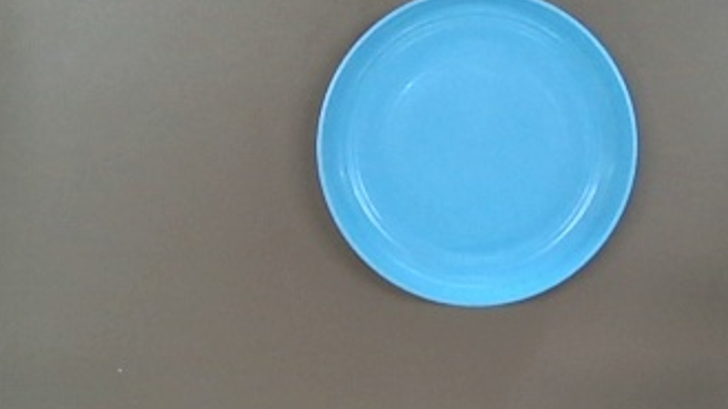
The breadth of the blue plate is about 7.8 inches.
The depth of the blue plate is 21.6 inches.
